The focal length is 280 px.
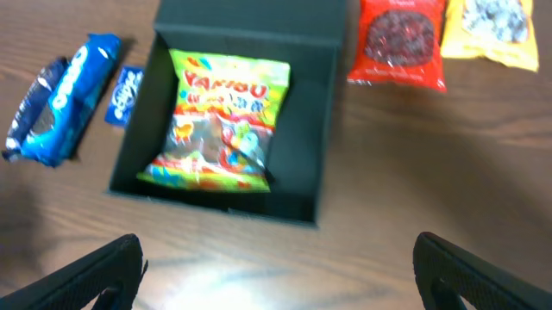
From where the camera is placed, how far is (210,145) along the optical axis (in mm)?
309

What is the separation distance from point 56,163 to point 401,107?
0.422 metres

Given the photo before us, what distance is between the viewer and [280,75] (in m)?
0.324

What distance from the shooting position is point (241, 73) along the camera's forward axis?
33.3cm

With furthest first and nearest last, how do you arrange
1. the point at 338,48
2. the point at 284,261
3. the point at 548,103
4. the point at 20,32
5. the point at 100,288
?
1. the point at 20,32
2. the point at 548,103
3. the point at 284,261
4. the point at 338,48
5. the point at 100,288

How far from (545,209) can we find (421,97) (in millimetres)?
177

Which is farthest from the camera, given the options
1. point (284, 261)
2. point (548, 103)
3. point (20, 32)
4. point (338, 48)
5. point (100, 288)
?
point (20, 32)

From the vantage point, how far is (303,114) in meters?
0.343

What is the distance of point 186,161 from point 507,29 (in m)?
0.408

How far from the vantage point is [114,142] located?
1.164ft

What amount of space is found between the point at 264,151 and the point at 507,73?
1.044 feet

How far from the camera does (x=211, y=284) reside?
0.997 ft

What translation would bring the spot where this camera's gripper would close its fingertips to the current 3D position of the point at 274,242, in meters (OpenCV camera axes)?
(0.002, 0.064, 0.216)

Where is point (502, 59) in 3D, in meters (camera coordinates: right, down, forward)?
(0.275, -0.112, 0.333)

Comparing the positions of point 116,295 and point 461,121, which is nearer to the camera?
point 116,295

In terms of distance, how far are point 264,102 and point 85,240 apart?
0.265 metres

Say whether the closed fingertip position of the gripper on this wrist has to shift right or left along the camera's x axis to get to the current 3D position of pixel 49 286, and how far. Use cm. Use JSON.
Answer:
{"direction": "left", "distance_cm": 5.1}

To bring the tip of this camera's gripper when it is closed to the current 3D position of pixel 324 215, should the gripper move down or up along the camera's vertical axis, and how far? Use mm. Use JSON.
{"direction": "down", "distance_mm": 36}

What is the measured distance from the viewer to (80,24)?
16.08 inches

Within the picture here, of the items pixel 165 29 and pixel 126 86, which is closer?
pixel 165 29

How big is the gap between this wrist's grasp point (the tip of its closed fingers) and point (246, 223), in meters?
0.230

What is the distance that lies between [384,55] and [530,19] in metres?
0.187

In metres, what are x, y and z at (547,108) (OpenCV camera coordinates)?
(0.326, -0.054, 0.331)

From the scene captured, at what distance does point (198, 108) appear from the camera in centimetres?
33.0

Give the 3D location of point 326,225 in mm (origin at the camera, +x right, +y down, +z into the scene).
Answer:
(59, 80, 313)

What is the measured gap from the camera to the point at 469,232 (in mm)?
300
